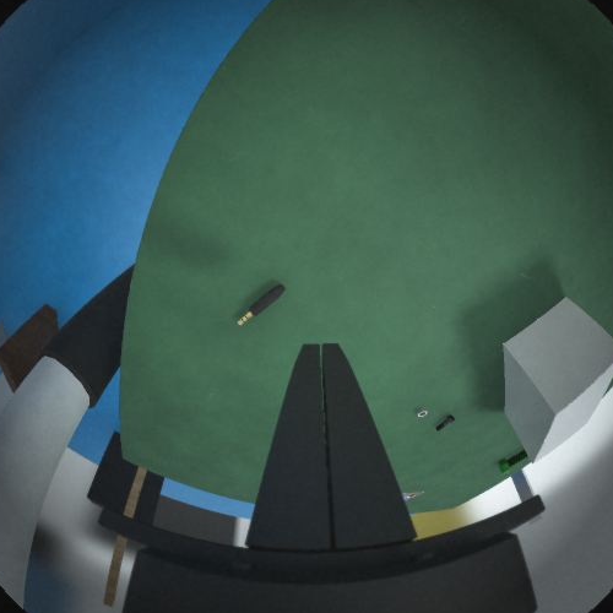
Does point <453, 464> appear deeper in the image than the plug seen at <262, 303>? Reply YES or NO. YES
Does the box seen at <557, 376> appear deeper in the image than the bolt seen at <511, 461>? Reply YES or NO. NO
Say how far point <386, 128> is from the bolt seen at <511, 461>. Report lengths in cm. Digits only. 61.7
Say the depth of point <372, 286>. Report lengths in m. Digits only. 0.157
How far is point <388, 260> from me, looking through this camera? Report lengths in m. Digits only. 0.148
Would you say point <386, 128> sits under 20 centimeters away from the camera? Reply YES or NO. YES
